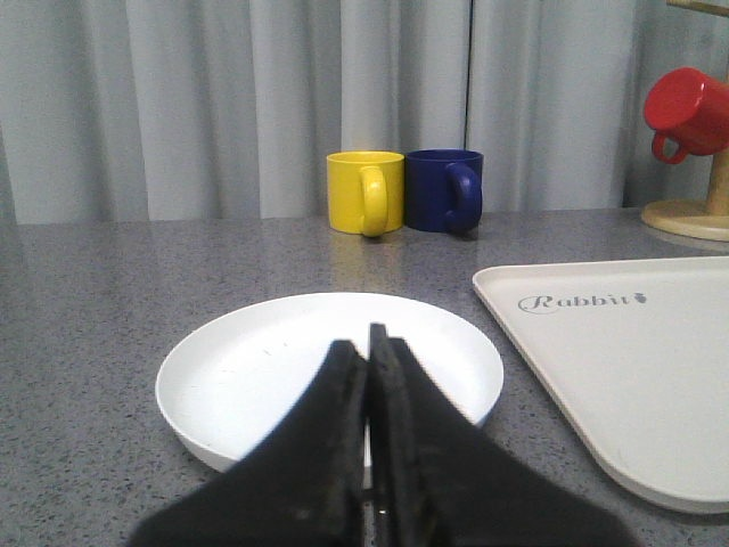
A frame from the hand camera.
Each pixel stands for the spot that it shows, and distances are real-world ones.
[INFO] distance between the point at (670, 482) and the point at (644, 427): 3.8 cm
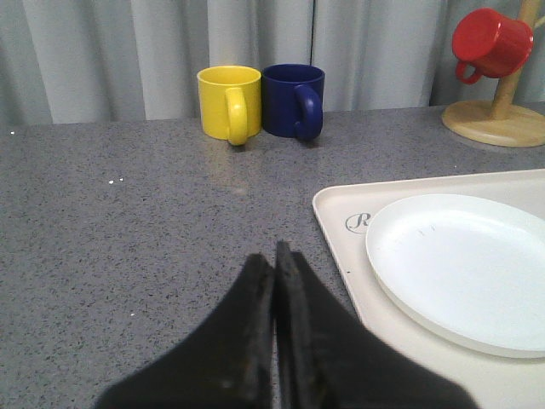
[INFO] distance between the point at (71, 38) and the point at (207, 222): 35.8 cm
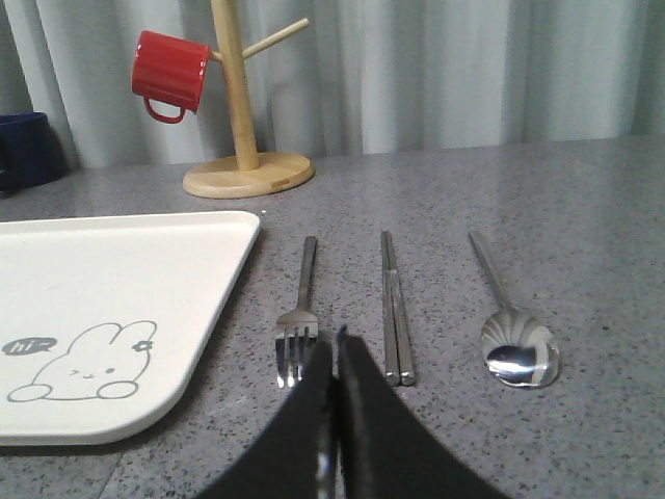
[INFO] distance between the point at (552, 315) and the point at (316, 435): 25.7 cm
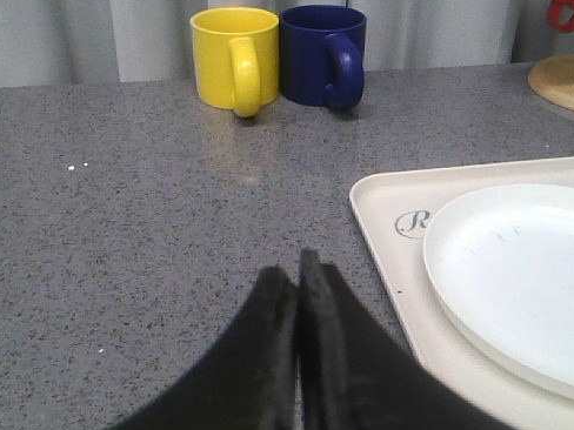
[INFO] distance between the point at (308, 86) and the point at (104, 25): 23.9 cm
